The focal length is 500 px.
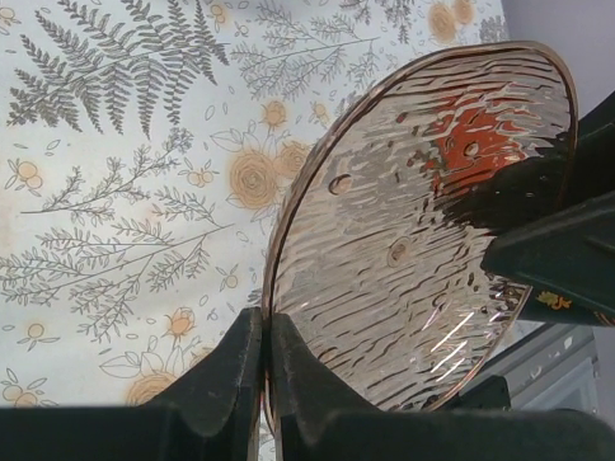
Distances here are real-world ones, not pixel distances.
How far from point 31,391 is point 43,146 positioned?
0.471 ft

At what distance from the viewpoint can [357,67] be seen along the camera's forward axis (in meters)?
0.442

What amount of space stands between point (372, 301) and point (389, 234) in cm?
2.7

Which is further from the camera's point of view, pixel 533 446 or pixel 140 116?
pixel 140 116

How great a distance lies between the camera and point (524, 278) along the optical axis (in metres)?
0.192

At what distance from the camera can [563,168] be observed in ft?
0.669

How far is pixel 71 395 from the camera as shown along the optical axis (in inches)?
11.14

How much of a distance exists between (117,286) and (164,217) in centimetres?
5.5

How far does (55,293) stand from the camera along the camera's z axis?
0.283 meters

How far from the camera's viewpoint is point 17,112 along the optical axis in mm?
280

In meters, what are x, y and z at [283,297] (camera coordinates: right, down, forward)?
(-0.008, 0.021, 0.156)

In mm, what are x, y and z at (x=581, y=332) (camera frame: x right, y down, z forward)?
(344, 129, 642)

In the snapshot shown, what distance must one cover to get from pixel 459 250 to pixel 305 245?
0.082m

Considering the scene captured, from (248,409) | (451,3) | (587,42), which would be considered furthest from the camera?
(587,42)

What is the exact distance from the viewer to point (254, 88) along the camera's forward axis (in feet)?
1.242

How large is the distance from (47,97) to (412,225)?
0.232 metres

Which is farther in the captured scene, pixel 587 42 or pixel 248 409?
pixel 587 42

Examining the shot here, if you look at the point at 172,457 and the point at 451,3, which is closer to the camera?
the point at 172,457

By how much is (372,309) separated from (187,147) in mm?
204

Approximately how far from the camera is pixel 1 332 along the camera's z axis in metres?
0.264

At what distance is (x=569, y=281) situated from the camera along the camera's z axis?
19.4 cm

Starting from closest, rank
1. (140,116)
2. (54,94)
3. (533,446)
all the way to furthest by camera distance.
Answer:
1. (533,446)
2. (54,94)
3. (140,116)

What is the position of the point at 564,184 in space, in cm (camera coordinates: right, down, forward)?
(10.4, -1.8, 21.0)
